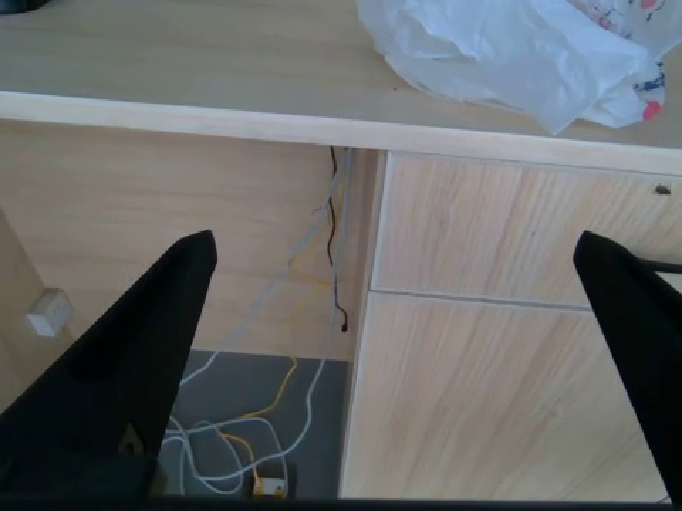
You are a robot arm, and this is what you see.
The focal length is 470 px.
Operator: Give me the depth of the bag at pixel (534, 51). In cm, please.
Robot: 22.9 cm.
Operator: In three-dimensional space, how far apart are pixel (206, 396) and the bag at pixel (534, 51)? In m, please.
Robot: 1.154 m.
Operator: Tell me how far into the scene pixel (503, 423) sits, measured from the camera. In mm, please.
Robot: 514 mm.
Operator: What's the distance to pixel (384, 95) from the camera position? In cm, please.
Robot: 31.1 cm.
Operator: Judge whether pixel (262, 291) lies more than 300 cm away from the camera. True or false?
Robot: False.
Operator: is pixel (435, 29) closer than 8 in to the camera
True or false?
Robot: False.
